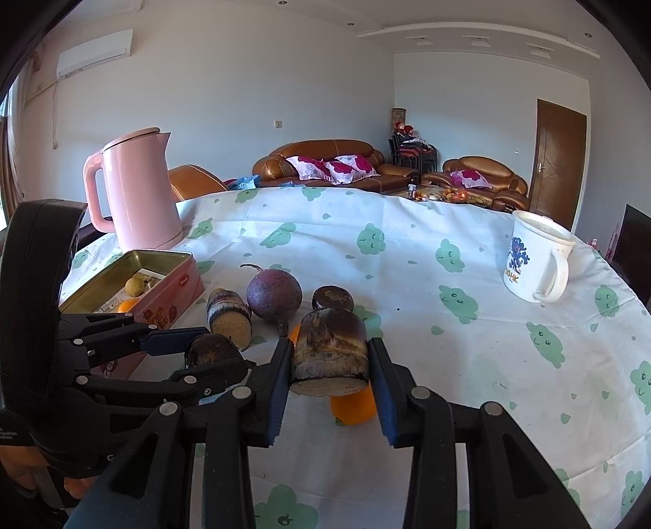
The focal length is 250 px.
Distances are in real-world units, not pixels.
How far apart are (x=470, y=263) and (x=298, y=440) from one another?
1.057ft

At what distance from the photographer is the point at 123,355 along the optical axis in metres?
0.12

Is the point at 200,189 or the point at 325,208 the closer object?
the point at 325,208

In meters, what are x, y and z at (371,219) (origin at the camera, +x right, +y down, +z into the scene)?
(0.069, -0.098, 0.389)

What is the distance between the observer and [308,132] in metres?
2.84

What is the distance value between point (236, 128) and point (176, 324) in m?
2.74

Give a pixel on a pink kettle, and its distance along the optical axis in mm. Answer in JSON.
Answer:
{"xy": [140, 191], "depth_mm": 318}

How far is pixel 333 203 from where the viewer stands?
1.341ft

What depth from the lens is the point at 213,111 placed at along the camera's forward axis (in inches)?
76.44

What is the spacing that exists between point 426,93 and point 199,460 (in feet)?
16.06

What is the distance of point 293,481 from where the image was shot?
111mm

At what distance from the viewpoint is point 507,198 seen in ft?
7.81

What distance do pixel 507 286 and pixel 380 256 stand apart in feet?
0.61

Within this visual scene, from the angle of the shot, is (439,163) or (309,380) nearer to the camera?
(309,380)

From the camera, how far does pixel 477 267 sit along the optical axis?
317mm

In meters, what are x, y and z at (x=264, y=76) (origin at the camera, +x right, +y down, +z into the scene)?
(-0.735, -2.347, 2.091)

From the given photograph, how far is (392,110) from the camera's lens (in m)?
3.74
